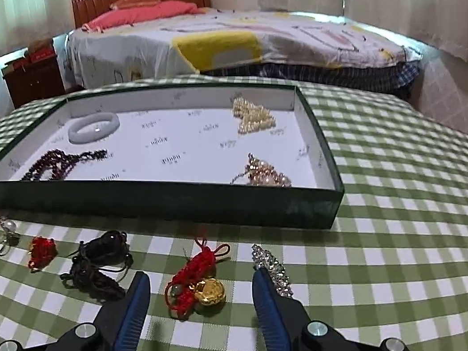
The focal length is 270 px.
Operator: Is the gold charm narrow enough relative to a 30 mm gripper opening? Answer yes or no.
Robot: yes
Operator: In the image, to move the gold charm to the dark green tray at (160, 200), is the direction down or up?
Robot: up
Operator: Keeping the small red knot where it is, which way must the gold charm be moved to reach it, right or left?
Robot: left
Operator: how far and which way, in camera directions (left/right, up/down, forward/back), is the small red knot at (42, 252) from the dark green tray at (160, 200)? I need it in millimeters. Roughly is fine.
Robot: 85 left, 36 down, 11 back
